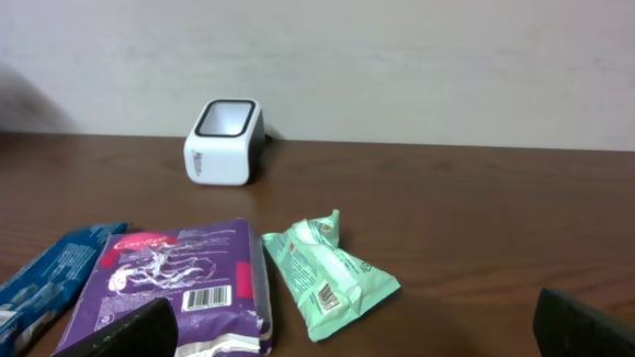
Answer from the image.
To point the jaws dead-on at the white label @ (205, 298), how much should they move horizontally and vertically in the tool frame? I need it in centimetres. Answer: 9.8 cm to the left, 9.3 cm down.
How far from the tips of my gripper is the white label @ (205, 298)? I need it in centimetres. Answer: 18.0 cm.
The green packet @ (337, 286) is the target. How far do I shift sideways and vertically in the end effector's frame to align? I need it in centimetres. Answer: 0.9 cm to the left, 11.3 cm down.
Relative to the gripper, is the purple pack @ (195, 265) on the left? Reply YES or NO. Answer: YES.
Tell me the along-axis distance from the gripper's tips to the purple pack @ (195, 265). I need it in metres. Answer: 0.149 m.
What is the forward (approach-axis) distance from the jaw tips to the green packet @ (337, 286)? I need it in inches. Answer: 6.2 in.
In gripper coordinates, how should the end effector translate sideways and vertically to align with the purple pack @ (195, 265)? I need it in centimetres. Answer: 11.5 cm to the left, 8.7 cm down.
